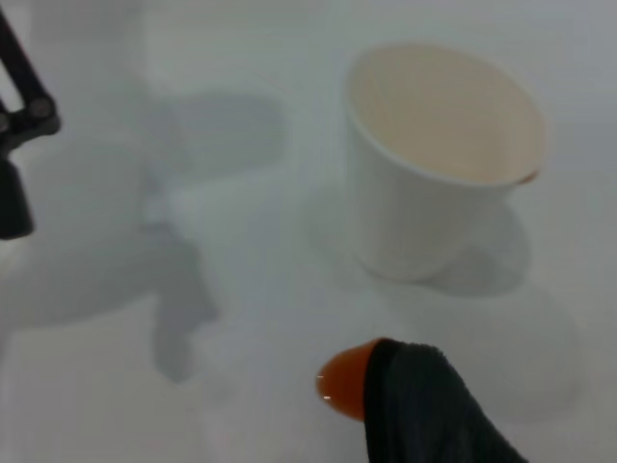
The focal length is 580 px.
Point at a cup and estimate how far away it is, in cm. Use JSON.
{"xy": [412, 108], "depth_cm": 25.2}
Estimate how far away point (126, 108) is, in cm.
32.0
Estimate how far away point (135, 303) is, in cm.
25.7
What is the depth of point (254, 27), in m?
0.369
